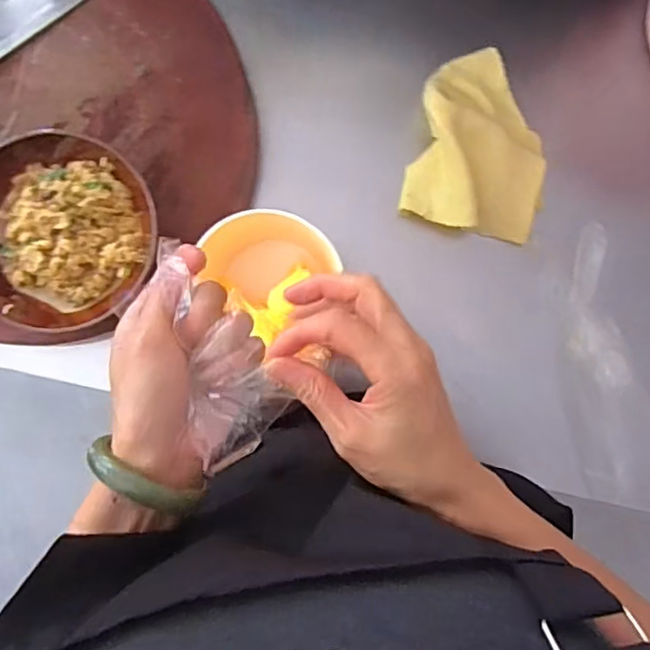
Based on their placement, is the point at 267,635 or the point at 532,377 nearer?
the point at 267,635

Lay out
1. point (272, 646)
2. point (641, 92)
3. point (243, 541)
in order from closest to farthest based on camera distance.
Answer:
point (272, 646) < point (243, 541) < point (641, 92)

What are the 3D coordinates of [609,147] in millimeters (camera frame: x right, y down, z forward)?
(349, -215, 698)

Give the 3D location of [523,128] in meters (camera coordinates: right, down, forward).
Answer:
(0.203, -0.197, 0.586)

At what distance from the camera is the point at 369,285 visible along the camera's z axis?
0.319 metres

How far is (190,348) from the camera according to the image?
0.322 metres

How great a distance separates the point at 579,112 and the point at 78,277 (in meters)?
0.566

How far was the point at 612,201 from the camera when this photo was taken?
74.9 centimetres

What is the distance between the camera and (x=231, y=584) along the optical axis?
0.228 m

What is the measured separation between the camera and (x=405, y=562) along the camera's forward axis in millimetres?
229

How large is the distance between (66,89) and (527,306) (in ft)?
1.583

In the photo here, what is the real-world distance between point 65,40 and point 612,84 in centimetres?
56.0

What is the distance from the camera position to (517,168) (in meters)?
0.561

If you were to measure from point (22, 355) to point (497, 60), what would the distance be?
0.560 meters

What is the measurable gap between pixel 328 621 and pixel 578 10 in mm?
632

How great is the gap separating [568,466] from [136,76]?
570mm

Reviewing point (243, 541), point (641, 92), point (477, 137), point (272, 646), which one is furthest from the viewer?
point (641, 92)

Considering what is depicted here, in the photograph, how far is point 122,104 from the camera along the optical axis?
1.865 feet

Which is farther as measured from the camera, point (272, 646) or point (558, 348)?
point (558, 348)

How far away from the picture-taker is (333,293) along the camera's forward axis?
324 millimetres

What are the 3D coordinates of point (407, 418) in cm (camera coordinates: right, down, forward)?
(4.3, 4.6, 29.1)

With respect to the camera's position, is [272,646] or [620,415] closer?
[272,646]

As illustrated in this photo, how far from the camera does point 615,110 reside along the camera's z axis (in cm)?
66.0
